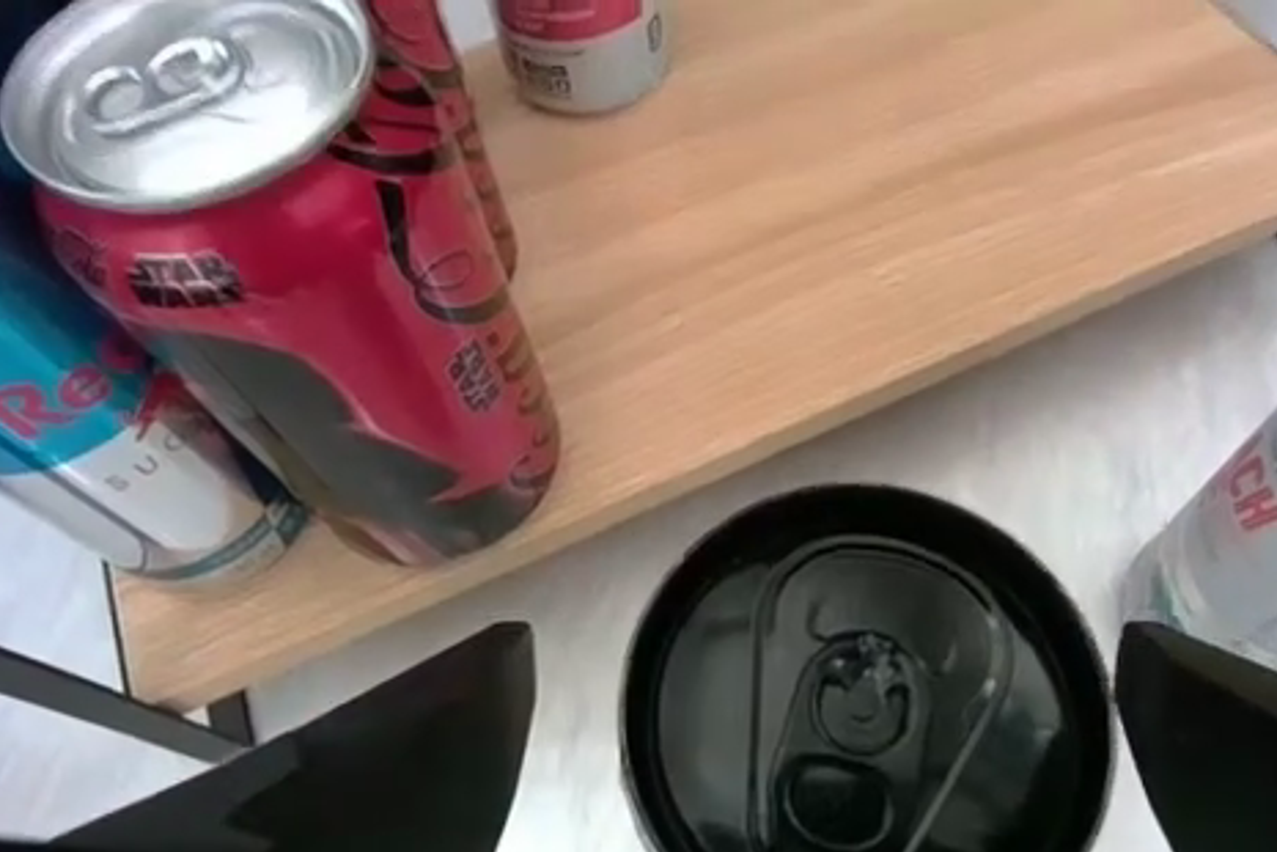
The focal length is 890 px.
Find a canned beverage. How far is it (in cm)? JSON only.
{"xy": [237, 147], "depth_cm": 12.5}
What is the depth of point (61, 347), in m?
0.155
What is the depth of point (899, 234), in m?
0.272
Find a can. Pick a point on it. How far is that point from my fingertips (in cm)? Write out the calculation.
Where the fingertips would meet: at (818, 658), depth ≈ 11.0 cm
Can: at (583, 45), depth ≈ 27.3 cm
Ahead = object depth - fingertip depth = 27.3 - 11.0 = 16.3 cm
Right of the fingertips ≈ -5.7 cm
Down from the fingertips ≈ -16.0 cm
Distance = √(ahead² + right² + down²) = √(16.3² + (-5.7)² + (-16.0)²) = 23.5 cm
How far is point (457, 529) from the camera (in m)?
0.205
